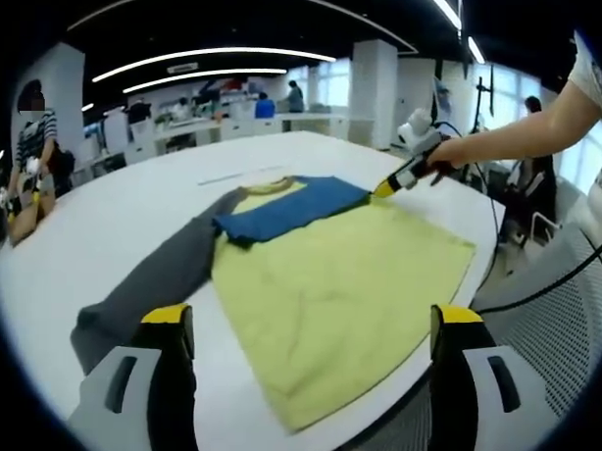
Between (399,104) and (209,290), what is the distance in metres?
5.027

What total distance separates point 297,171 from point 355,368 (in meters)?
0.509

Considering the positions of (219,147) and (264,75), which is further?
(264,75)

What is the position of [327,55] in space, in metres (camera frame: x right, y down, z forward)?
(0.630, -4.311, 3.945)

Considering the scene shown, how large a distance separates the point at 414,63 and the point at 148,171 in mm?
5082

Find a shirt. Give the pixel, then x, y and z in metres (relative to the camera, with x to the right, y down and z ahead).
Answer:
(341,293), at (0.045, 0.077, 0.223)

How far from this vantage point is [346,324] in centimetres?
18.8

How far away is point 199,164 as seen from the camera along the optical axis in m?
0.670

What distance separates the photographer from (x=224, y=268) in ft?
0.846

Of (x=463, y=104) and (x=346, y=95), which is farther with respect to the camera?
(x=346, y=95)

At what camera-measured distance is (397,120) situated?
3.906 metres

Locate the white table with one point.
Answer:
(106, 234)

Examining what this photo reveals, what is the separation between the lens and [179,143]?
3703 millimetres

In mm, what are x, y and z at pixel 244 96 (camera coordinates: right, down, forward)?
(-1568, -3469, 4711)

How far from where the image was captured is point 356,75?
11.442 ft

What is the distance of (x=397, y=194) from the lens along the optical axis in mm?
451

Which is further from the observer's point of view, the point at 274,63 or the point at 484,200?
the point at 274,63

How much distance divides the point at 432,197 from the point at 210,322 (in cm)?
52.6

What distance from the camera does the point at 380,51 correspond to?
9.298 ft
